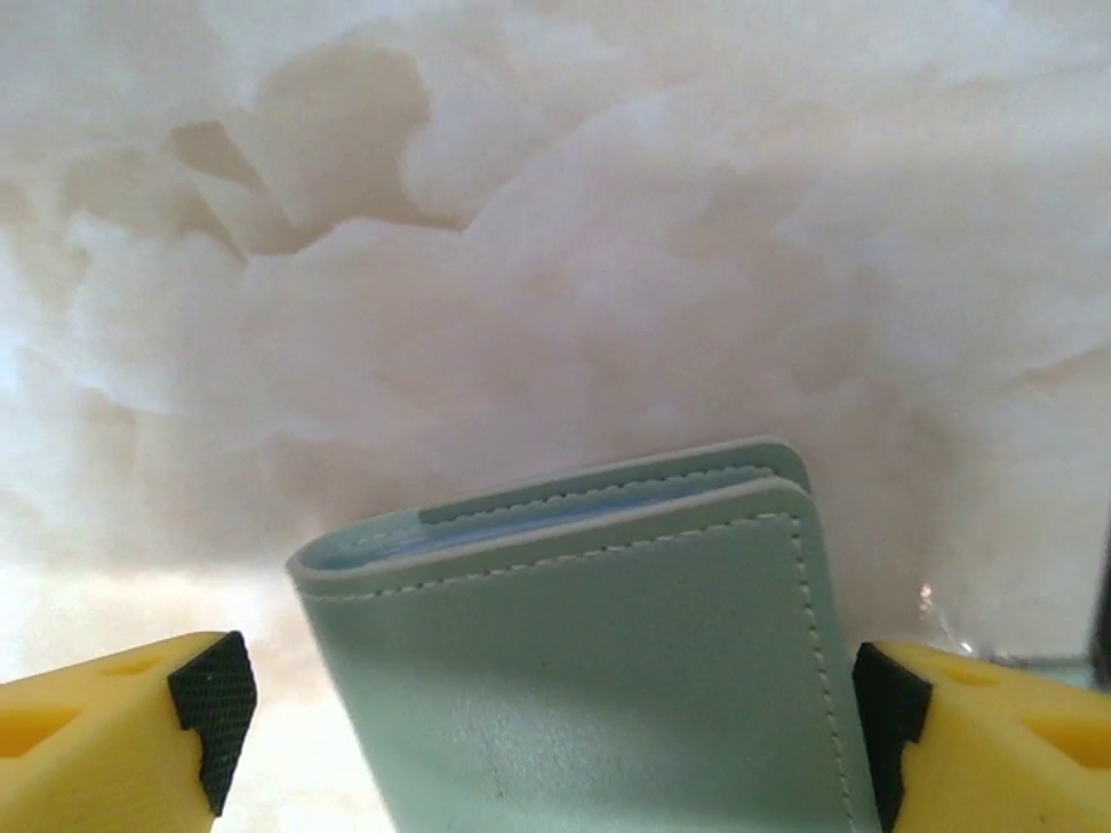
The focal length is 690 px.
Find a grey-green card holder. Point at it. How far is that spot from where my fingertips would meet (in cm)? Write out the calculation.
Where the fingertips would meet: pixel (549, 671), depth ≈ 9.4 cm
Grey-green card holder: pixel (591, 660), depth ≈ 8.8 cm
Ahead = object depth - fingertip depth = 8.8 - 9.4 = -0.6 cm
Right of the fingertips ≈ 0.5 cm
Down from the fingertips ≈ -0.4 cm
Straight-line distance = √(ahead² + right² + down²) = √((-0.6)² + 0.5² + (-0.4)²) = 0.9 cm
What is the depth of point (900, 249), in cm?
9.1
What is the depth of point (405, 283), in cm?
10.1
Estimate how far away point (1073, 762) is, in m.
0.060
